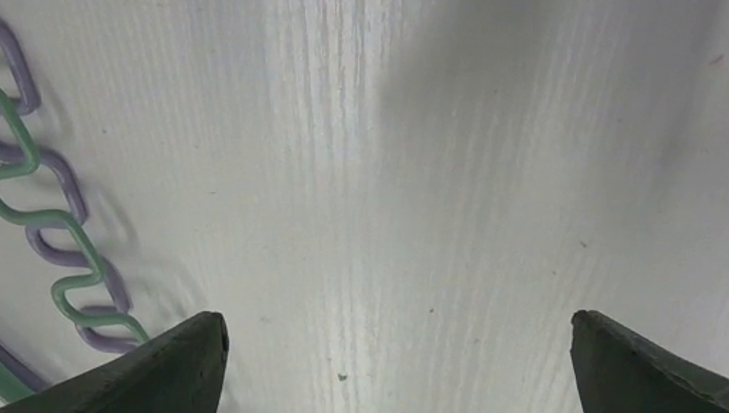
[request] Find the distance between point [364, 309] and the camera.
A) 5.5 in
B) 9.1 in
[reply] B
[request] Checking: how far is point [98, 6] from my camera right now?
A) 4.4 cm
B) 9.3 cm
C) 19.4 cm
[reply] C
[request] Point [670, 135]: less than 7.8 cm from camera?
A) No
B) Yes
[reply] A
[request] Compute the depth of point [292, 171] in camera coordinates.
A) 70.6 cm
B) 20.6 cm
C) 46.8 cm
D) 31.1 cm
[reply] B
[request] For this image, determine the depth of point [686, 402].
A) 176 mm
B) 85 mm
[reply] B
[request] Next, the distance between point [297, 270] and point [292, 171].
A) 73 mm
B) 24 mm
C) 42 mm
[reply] C
